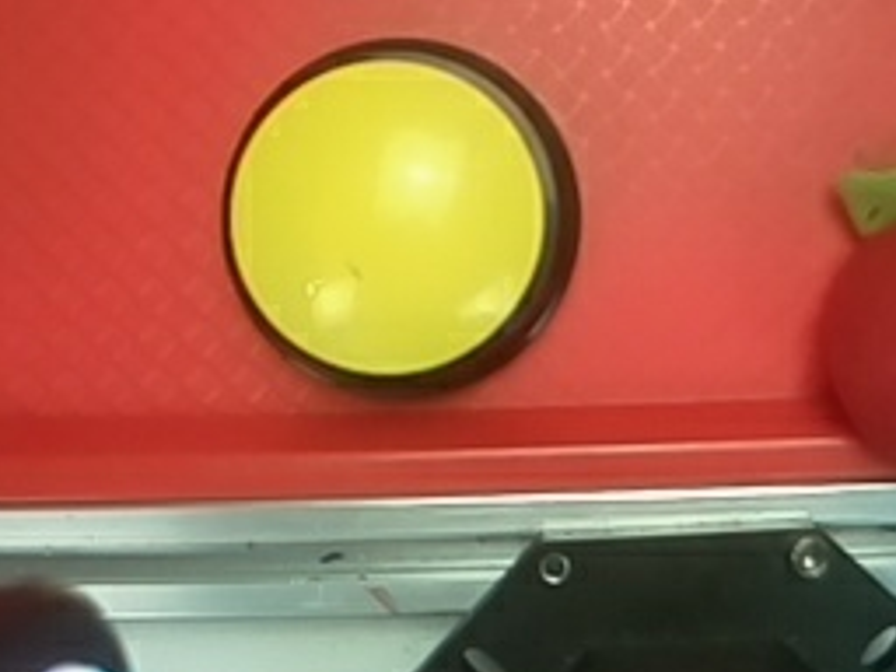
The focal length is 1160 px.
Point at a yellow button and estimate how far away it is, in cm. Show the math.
Location: (393, 218)
Edges: (225, 217), (579, 217)
Span in pixels = 579 − 225 = 354 px
Actual span ≈ 8.0 cm
Depth = focal length × actual span / span in pixels = 1160 × 8.0 / 354 = 26.2 cm
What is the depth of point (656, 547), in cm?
26.5
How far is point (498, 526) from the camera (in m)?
0.274
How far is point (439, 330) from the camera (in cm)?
25.3
